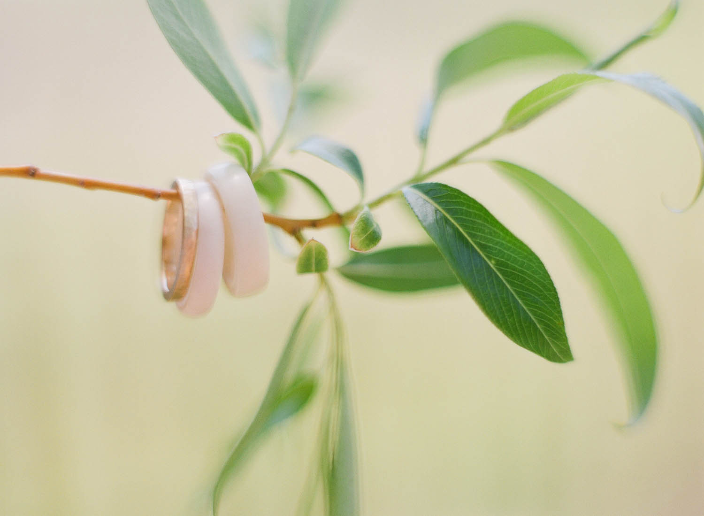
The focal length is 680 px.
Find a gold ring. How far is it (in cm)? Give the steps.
Position in the image: (179, 241)
Edges: (172, 300), (185, 180)
Span in pixels = √((185 - 172)² + (300 - 180)²) = 121 px
Real span ≈ 1.9 cm
Distance from the camera = focal length · real span / span in pixels = 680 · 1.9 / 121 = 10.7 cm
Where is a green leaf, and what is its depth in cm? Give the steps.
Position in the image: (603, 279)
Edges: (504, 161), (652, 391)
Span in pixels = √((652 - 504)² + (391 - 161)²) = 274 px
Real span ≈ 5.0 cm
Distance from the camera = focal length · real span / span in pixels = 680 · 5.0 / 274 = 12.4 cm
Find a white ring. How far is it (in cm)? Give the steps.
Position in the image: (241, 231)
Edges: (229, 163), (252, 293)
Span in pixels = √((252 - 229)² + (293 - 163)²) = 132 px
Real span ≈ 2.1 cm
Distance from the camera = focal length · real span / span in pixels = 680 · 2.1 / 132 = 10.8 cm
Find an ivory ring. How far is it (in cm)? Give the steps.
Position in the image: (205, 254)
Edges: (198, 314), (211, 187)
Span in pixels = √((211 - 198)² + (314 - 187)²) = 128 px
Real span ≈ 2.0 cm
Distance from the camera = focal length · real span / span in pixels = 680 · 2.0 / 128 = 10.6 cm
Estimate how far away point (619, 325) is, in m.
0.13
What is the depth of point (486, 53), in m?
0.13
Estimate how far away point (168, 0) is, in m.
0.11
